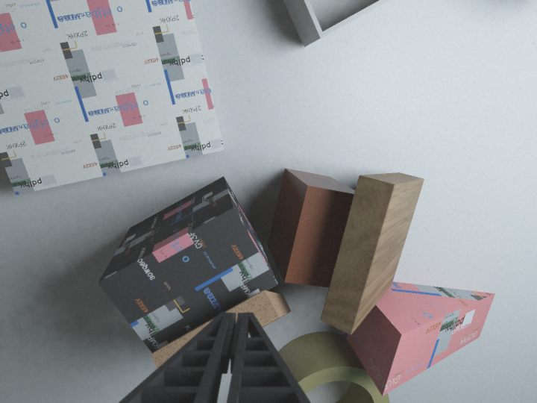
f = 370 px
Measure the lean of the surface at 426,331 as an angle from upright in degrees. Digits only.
61
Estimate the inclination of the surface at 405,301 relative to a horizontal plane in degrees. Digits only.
90
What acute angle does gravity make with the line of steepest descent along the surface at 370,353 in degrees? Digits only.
0
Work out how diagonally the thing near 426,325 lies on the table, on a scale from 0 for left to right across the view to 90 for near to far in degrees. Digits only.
12
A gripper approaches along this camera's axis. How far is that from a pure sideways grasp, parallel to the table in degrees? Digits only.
72
